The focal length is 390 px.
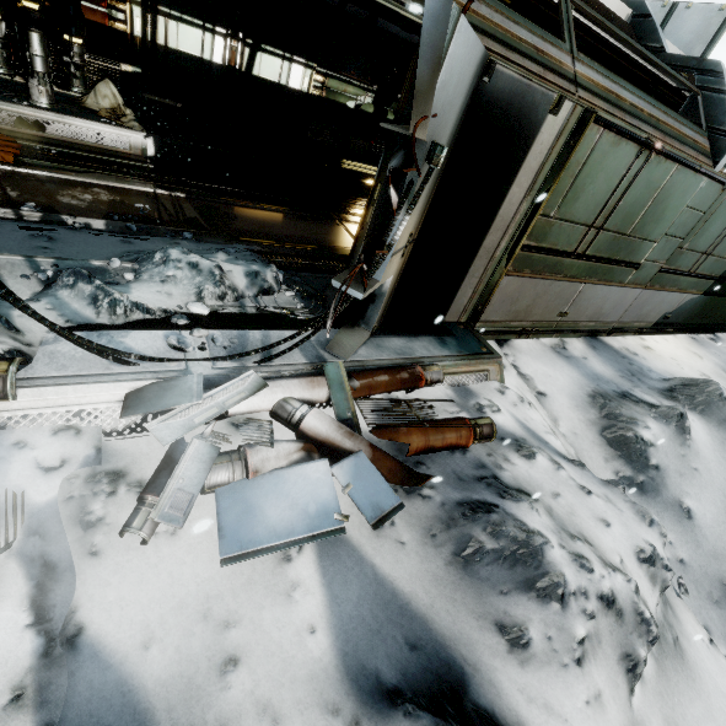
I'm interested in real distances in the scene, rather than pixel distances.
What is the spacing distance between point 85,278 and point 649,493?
6267 mm

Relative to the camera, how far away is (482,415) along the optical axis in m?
4.18

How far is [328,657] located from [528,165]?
4.65m

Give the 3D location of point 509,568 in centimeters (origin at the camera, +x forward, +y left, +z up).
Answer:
(275, -101, -141)

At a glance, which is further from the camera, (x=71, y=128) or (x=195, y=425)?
(x=71, y=128)

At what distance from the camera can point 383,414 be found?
11.7ft

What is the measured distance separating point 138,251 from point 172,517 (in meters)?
3.82

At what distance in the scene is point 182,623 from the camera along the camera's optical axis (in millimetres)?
2250

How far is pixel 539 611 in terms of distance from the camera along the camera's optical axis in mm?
2603

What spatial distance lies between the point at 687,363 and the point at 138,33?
13070 millimetres

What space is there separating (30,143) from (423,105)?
781cm

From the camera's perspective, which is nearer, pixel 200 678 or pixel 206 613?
pixel 200 678

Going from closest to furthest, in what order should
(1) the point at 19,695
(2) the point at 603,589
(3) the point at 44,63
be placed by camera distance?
(1) the point at 19,695
(2) the point at 603,589
(3) the point at 44,63

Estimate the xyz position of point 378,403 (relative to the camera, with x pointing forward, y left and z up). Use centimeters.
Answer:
(400, -16, -41)

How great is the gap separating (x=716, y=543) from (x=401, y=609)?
4.05m

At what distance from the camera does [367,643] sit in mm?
2432

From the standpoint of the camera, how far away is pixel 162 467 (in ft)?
8.30

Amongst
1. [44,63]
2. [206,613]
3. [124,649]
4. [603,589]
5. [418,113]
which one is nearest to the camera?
[124,649]

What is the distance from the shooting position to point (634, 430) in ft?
16.4

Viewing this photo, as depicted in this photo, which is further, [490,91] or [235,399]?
[490,91]

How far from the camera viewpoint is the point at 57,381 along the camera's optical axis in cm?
271

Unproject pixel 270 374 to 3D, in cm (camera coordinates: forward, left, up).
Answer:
(322, 75, -9)

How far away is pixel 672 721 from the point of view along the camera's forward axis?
110 inches
